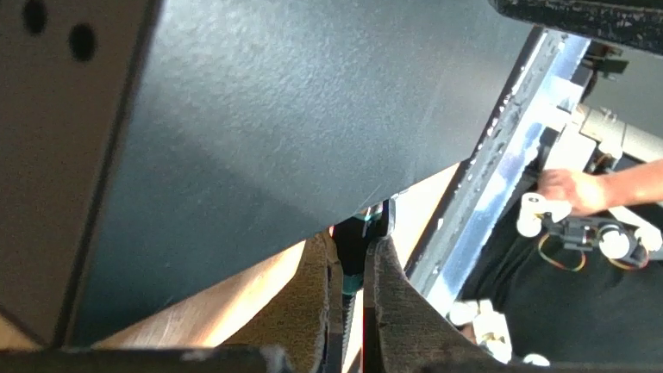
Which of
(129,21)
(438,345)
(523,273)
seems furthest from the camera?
(523,273)

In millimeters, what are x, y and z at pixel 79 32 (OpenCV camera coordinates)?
(-18, -11, 40)

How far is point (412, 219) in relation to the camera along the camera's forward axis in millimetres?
290

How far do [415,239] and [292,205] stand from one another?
0.27 meters

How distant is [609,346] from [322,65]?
897mm

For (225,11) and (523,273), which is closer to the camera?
(225,11)

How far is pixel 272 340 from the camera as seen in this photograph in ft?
0.26

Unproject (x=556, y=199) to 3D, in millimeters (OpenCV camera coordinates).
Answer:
(397, 23, 968)

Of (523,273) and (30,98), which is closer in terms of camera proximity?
(30,98)

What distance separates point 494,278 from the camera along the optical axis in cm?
95.9

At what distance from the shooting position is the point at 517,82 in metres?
0.38

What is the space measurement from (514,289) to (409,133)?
0.89m

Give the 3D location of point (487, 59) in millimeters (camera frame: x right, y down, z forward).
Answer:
(40, -32, 141)

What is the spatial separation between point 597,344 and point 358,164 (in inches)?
34.08

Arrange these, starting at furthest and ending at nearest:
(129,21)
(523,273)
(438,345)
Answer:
1. (523,273)
2. (438,345)
3. (129,21)

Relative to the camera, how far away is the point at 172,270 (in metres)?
0.06

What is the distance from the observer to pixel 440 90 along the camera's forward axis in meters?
0.12

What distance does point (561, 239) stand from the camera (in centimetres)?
95.0

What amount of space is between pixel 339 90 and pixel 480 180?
1.227 feet

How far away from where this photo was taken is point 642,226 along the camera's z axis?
35.70 inches

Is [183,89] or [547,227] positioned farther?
[547,227]

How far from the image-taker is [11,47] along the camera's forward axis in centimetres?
4.2
